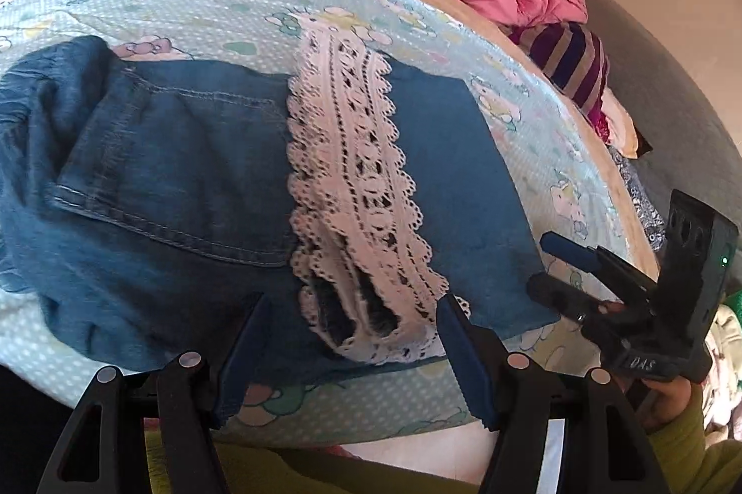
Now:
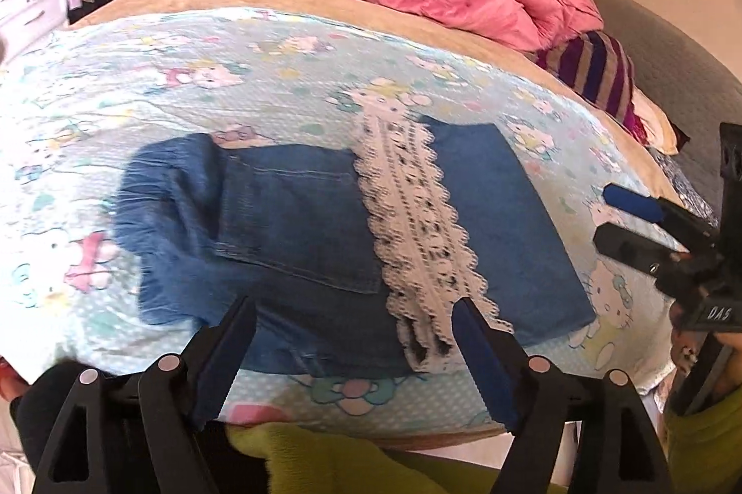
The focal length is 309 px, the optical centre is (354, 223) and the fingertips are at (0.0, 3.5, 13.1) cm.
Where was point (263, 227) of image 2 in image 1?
[132, 162]
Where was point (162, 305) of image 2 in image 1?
[11, 268]
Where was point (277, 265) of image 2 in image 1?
[135, 224]
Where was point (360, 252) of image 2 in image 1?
[270, 200]
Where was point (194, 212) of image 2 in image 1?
[46, 139]
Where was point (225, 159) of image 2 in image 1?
[116, 71]
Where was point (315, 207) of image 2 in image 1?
[218, 138]
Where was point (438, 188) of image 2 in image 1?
[387, 124]
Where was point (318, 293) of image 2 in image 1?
[193, 264]
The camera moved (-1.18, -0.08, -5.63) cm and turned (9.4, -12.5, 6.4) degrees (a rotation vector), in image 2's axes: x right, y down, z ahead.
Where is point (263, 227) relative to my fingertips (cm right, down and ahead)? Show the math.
Same point in image 1: (132, 162)
Lens distortion: too large to triangulate
Depth by eye ≈ 16.8 cm
Right of the camera ≈ -5.1 cm
Down from the camera ≈ 0.2 cm
From the fingertips = (right, down, depth) - fingertips = (-5.1, 0.2, 16.8) - (0.0, 3.5, 13.1) = (-5.1, -3.3, 3.7) cm
Between the fingers? no
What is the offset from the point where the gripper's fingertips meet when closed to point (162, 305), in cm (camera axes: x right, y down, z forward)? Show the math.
Same point in image 1: (11, 268)
Lens distortion: too large to triangulate
Depth by eye ≈ 13.9 cm
Right of the camera ≈ -10.4 cm
Down from the camera ≈ 4.4 cm
From the fingertips = (right, down, depth) - fingertips = (-10.4, 4.4, 13.9) - (0.0, 3.5, 13.1) = (-10.4, 0.9, 0.8) cm
Between the fingers? no
